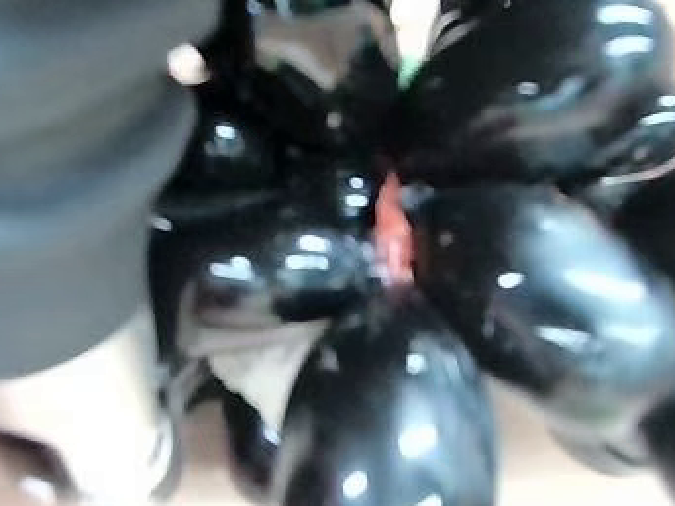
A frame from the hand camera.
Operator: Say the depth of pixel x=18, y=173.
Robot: 4.9 centimeters
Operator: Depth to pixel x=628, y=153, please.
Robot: 8.2 centimeters
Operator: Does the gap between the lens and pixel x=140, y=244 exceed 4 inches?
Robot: No
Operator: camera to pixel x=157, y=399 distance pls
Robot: 7.7 centimeters
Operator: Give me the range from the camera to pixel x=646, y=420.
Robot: 8.4 centimeters
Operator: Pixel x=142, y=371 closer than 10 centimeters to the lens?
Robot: Yes
